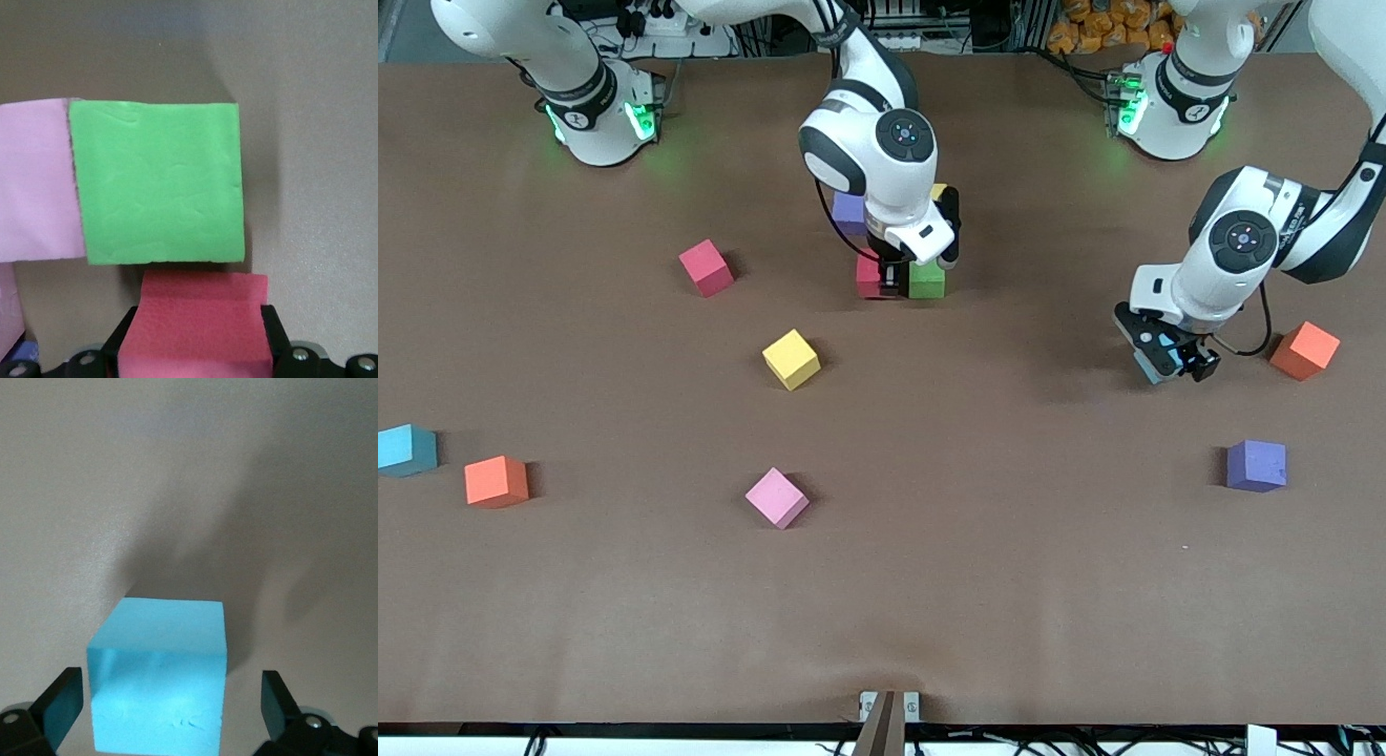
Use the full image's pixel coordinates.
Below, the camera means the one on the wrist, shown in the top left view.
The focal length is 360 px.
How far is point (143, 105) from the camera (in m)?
0.125
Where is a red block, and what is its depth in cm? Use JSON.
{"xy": [197, 322], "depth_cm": 12.6}
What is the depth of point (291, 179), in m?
0.190
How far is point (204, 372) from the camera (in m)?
0.111
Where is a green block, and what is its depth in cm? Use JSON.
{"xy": [159, 183], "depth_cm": 12.9}
